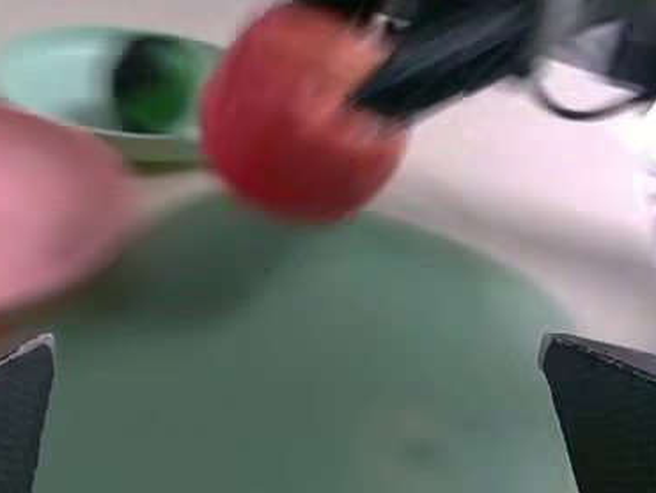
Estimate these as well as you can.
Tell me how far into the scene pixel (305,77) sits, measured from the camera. 25 cm.
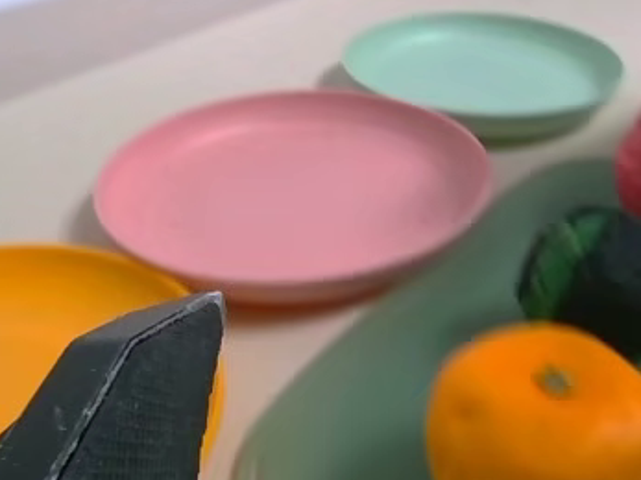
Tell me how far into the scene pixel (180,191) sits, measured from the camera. 38 cm.
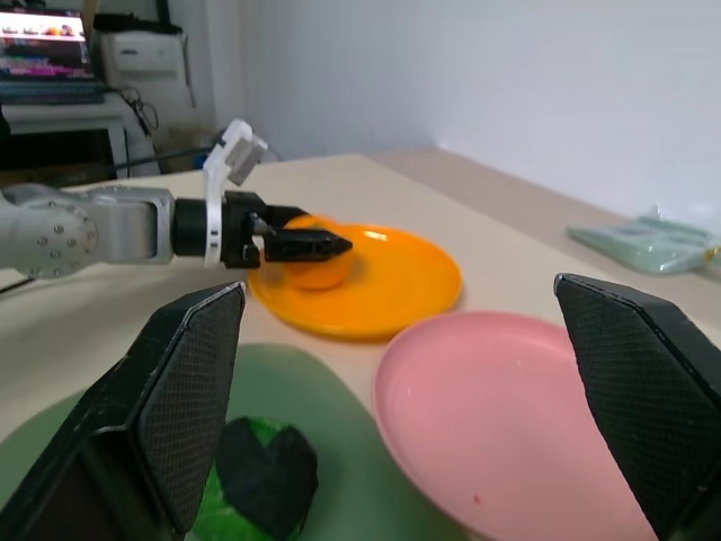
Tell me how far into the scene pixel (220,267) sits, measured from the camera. 44 cm.
